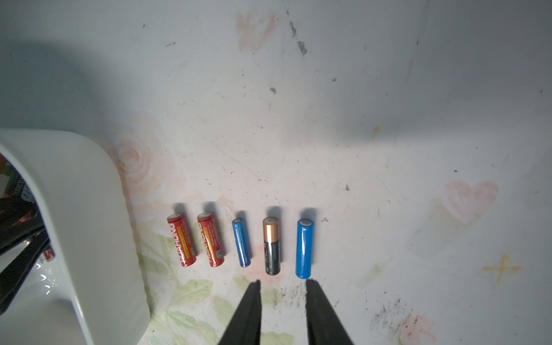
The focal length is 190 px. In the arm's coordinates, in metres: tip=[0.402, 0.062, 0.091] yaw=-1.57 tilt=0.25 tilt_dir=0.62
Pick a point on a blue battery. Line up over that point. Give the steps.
Blue battery: at (305, 225)
Going straight down, the gripper lands at: (291, 214)
Error right in the picture: about 0.013 m
Error up in the picture: about -0.004 m
Picture right, in the arm's axes = (cos(yaw), sin(yaw)) = (cos(-1.57), sin(-1.57)) = (0.001, -1.000)
Picture up, in the arm's axes = (-sin(yaw), cos(yaw)) = (1.000, 0.001)
Move = error right * picture right + error up * picture up = 0.013 * (0.001, -1.000) + (-0.004) * (1.000, 0.001) = (-0.004, -0.013) m
Goal = tip + move = (0.402, 0.062) + (-0.004, -0.013) = (0.398, 0.049) m
Distance to move = sqrt((-0.004)^2 + (-0.013)^2) = 0.014 m
Already lined up (within 0.02 m)? 0.014 < 0.02, so yes
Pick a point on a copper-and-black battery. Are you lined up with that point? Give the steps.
Copper-and-black battery: at (271, 223)
Going straight down, the gripper lands at: (291, 214)
Error right in the picture: about -0.016 m
Error up in the picture: about -0.004 m
Picture right, in the arm's axes = (cos(yaw), sin(yaw)) = (cos(-1.57), sin(-1.57)) = (0.001, -1.000)
Picture up, in the arm's axes = (-sin(yaw), cos(yaw)) = (1.000, 0.001)
Move = error right * picture right + error up * picture up = -0.016 * (0.001, -1.000) + (-0.004) * (1.000, 0.001) = (-0.004, 0.016) m
Goal = tip + move = (0.402, 0.062) + (-0.004, 0.016) = (0.398, 0.078) m
Distance to move = sqrt((-0.004)^2 + 0.016^2) = 0.016 m
Lined up (within 0.02 m)? 0.016 < 0.02, so yes
